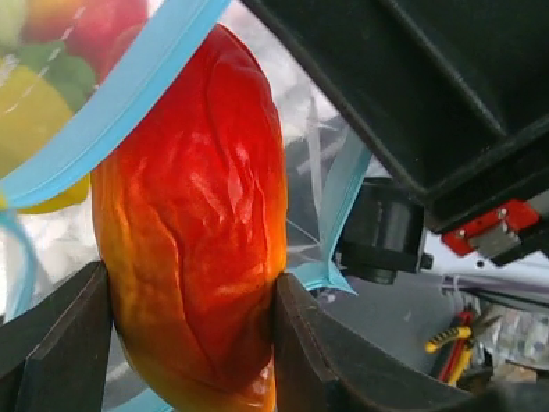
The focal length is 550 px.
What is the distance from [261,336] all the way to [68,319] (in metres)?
0.052

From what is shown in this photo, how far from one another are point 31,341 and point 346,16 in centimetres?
9.4

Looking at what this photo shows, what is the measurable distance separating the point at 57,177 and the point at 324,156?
1.570 feet

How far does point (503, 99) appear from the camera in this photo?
0.126m

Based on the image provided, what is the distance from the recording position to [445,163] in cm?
13.1

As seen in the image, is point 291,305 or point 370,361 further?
point 291,305

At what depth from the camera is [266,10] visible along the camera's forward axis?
12.9cm

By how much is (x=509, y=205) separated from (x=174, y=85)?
79 mm

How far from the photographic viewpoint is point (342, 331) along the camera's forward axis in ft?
0.329

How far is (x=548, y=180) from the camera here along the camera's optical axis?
114 millimetres

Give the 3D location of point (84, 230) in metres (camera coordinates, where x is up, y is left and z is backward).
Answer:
(-0.018, 0.142, -0.393)

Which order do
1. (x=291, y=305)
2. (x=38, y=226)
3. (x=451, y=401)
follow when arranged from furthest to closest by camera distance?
(x=38, y=226), (x=291, y=305), (x=451, y=401)

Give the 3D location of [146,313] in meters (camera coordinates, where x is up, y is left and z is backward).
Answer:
(-0.026, 0.031, -0.130)

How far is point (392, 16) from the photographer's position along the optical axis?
0.399ft

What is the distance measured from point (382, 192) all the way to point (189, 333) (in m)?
0.351

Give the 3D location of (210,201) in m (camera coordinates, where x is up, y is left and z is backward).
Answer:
(0.001, 0.015, -0.128)

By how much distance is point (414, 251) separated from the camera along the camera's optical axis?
45.1cm

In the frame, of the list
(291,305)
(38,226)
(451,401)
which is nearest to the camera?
(451,401)

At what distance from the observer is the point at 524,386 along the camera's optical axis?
0.118ft

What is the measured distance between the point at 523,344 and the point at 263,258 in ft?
2.991

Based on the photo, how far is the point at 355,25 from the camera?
0.412 feet

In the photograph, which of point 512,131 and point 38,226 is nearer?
point 512,131
